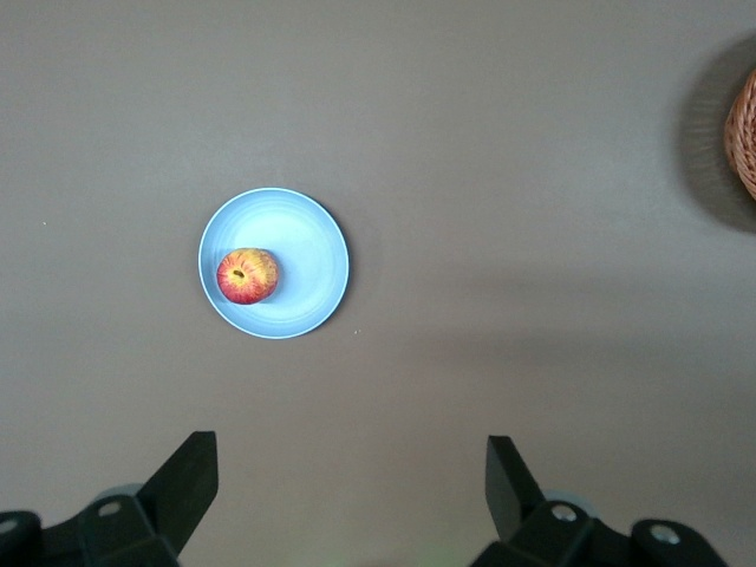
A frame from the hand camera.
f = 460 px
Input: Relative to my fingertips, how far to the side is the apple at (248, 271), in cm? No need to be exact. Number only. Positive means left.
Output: +15
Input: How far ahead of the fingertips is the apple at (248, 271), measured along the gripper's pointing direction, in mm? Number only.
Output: 405
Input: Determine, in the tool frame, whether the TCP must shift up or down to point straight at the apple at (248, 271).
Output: up
